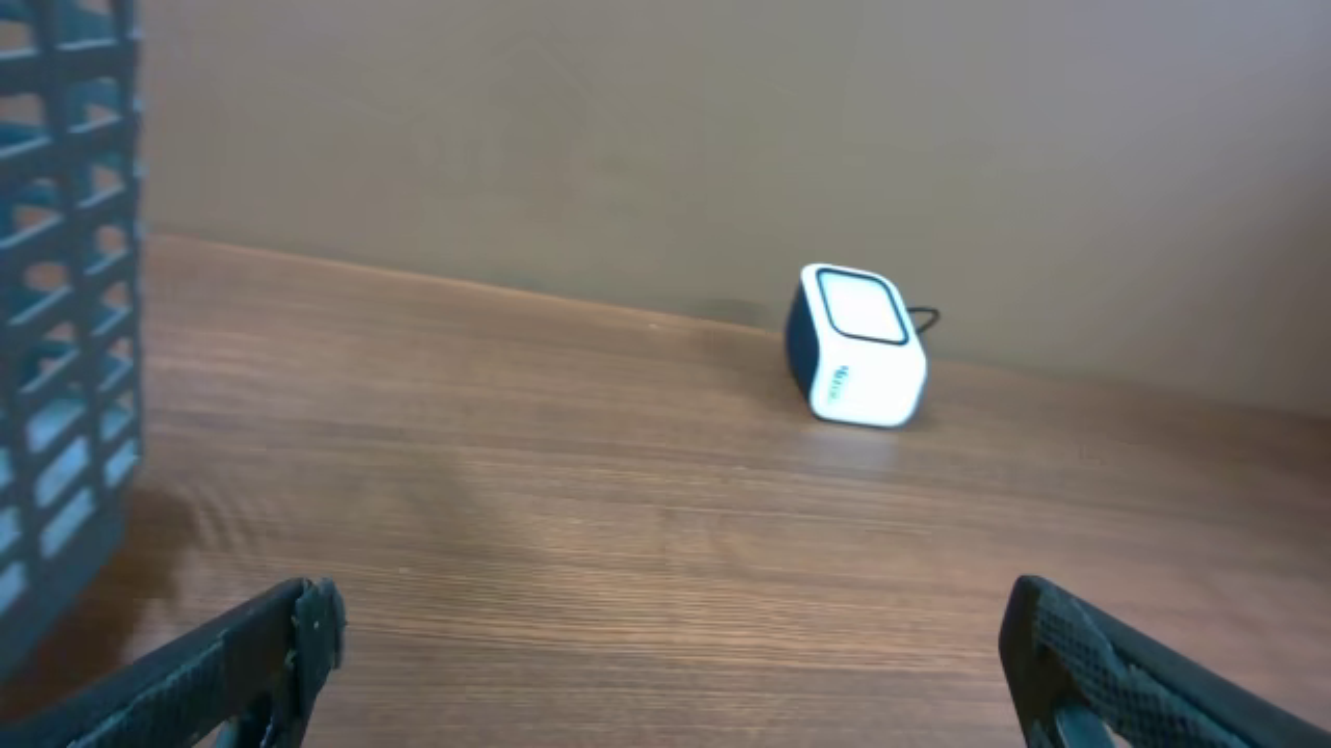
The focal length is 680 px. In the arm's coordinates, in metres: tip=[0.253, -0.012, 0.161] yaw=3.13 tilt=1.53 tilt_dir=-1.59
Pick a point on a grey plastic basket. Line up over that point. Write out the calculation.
Grey plastic basket: at (71, 235)
Going straight down, the gripper lands: below the image
Gap right in the image ≈ -0.177 m
Gap up in the image ≈ 0.128 m
Image right, in the arm's axes = (cos(yaw), sin(yaw)) = (cos(3.13), sin(3.13)) = (-1.000, 0.012)
Image up, in the arm's axes = (-sin(yaw), cos(yaw)) = (-0.012, -1.000)
Move = gap right · image right + gap up · image up = -0.177 · (-1.000, 0.012) + 0.128 · (-0.012, -1.000) = (0.175, -0.130) m
New position = tip + move = (0.253, -0.012) + (0.175, -0.130) = (0.428, -0.142) m
Distance to move = √(0.175² + (-0.130)²) = 0.218 m
Lined up before moving (within 0.02 m)? 0.218 ≥ 0.02, so no
